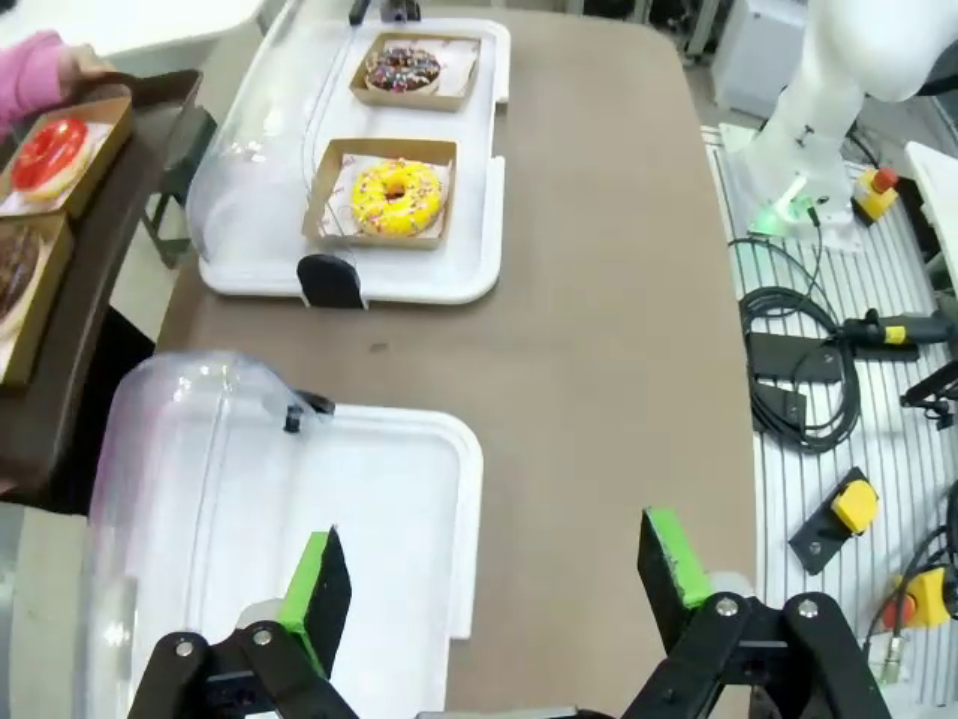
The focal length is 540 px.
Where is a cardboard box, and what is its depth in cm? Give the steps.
Position in the image: (427, 150)
Opposite edges: (310, 193), (452, 193)
Size in the image = 452 - 310 = 142 px
True size ≈ 14.8 cm
Depth = focal length · true size / size in the image = 540 · 14.8 / 142 = 56.3 cm
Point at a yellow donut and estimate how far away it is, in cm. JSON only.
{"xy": [397, 195], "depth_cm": 52.8}
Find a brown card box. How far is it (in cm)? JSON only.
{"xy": [111, 111], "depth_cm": 35.5}
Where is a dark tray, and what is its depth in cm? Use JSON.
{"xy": [38, 412], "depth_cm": 27.5}
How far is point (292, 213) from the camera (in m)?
0.537
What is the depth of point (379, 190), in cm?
51.6
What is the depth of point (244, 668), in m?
0.086
